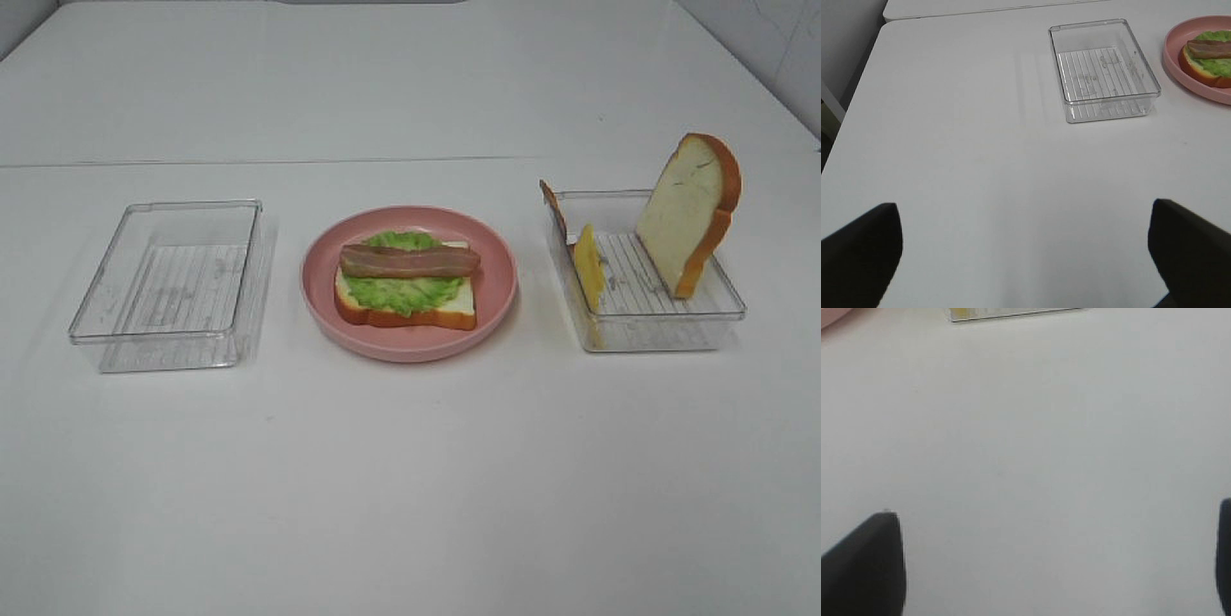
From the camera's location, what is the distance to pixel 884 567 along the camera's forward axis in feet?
0.362

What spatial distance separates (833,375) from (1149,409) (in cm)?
24.5

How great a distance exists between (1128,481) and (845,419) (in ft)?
0.695

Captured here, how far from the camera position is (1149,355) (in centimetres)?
39.5

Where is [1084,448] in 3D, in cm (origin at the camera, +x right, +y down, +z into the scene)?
(3.9, -0.9, 36.7)

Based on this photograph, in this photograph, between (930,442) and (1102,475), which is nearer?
(1102,475)

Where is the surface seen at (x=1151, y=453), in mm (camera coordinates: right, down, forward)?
(81, -6, 357)

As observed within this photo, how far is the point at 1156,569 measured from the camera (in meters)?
0.322

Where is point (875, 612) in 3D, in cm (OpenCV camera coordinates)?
(-2.7, 2.7, 10.8)

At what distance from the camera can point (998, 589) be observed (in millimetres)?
334

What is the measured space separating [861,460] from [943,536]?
0.286 feet

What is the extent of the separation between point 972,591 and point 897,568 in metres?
0.224

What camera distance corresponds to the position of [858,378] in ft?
1.417

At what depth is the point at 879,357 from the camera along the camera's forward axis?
43.9 cm

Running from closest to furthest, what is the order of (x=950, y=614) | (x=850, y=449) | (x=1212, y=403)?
1. (x=950, y=614)
2. (x=1212, y=403)
3. (x=850, y=449)

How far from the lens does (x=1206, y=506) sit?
1.097ft

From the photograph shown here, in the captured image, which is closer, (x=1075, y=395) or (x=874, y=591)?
(x=874, y=591)

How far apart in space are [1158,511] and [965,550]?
119 mm

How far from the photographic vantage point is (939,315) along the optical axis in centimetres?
45.2

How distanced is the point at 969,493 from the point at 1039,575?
72mm

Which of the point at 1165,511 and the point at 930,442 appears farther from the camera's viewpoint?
the point at 930,442

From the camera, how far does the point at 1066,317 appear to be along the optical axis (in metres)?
0.426

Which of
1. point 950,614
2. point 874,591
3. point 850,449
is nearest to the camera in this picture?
point 874,591
